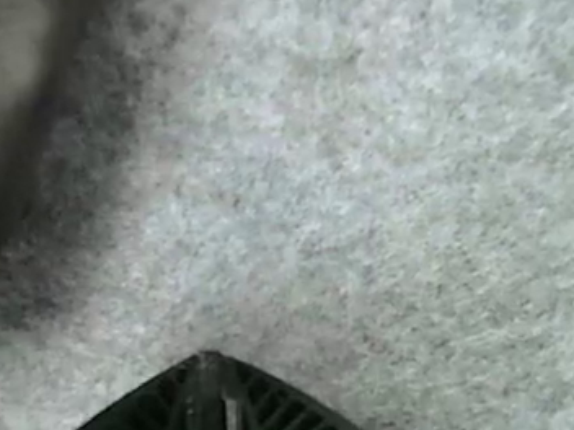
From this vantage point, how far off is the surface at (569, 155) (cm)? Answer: 11.5 centimetres
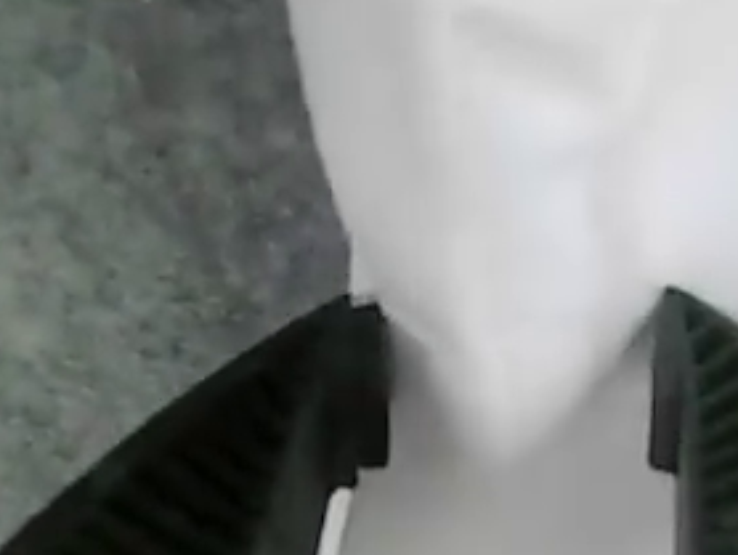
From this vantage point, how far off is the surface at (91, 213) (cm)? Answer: 12.8 centimetres
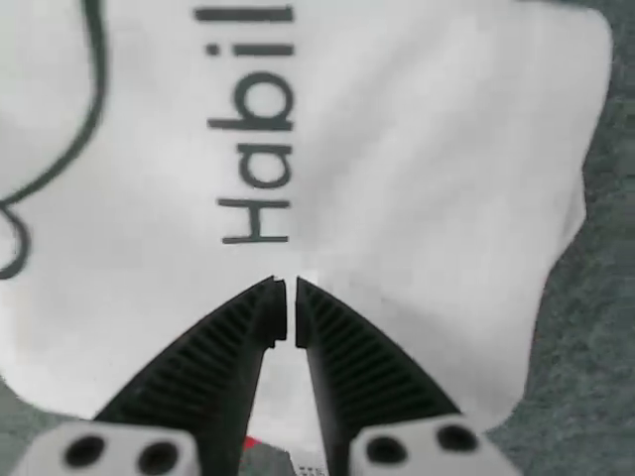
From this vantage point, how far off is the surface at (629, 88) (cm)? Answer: 15.1 centimetres
